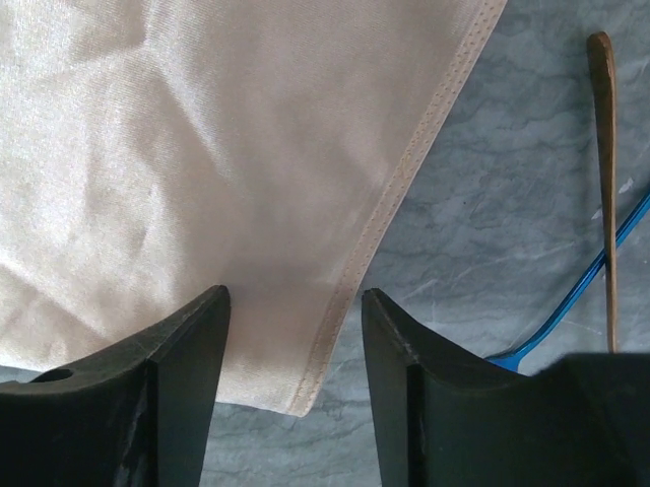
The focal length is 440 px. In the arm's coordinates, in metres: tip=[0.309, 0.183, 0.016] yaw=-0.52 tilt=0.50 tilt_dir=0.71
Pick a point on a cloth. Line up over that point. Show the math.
Cloth: pixel (141, 151)
Where the gripper would land: (292, 285)
Error right in the image ≈ -0.044 m
Error up in the image ≈ 0.050 m
Image right, in the arm's axes = (cos(yaw), sin(yaw)) = (cos(-0.52), sin(-0.52)) = (0.868, -0.497)
Image up, in the arm's axes = (-sin(yaw), cos(yaw)) = (0.497, 0.868)
Move = error right × image right + error up × image up = -0.044 × (0.868, -0.497) + 0.050 × (0.497, 0.868) = (-0.013, 0.065) m
Target = tip + move = (0.309, 0.183) + (-0.013, 0.065) = (0.296, 0.248) m
Length of the move = √((-0.013)² + 0.065²) = 0.066 m
Lined up to begin with (within 0.02 m)? 0.066 ≥ 0.02, so no
